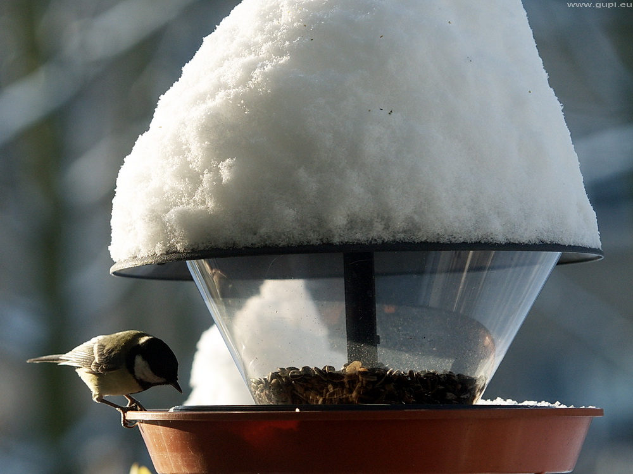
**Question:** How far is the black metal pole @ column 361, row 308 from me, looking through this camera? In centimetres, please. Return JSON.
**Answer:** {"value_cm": 82.9}

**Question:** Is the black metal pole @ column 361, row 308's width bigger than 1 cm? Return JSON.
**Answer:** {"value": true}

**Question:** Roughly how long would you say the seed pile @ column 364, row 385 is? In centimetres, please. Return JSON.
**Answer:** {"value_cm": 18.8}

